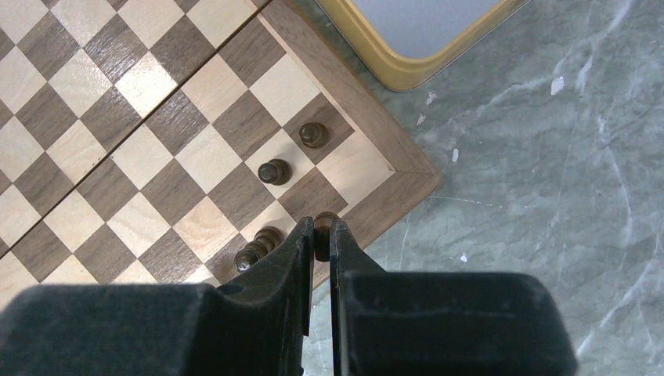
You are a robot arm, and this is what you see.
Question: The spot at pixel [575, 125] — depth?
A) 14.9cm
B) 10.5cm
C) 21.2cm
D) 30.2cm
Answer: C) 21.2cm

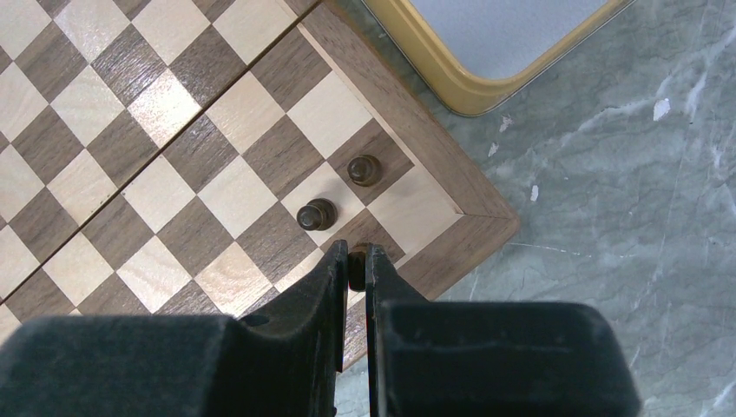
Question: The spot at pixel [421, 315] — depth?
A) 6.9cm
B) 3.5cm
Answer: B) 3.5cm

